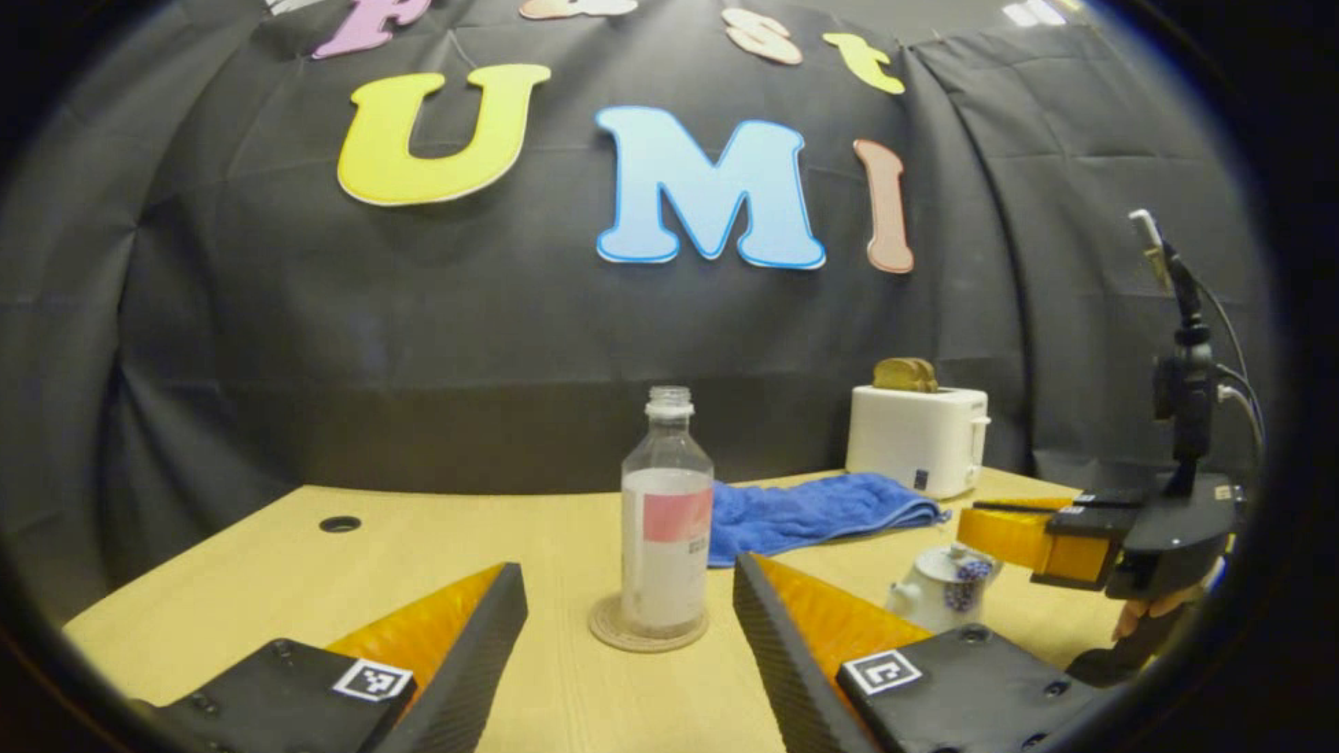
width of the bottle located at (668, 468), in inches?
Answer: 2.4 inches
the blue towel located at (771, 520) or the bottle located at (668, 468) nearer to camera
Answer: the bottle
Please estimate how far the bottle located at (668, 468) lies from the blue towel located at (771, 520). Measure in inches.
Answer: 11.0 inches
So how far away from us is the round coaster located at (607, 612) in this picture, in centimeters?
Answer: 32.8 centimeters
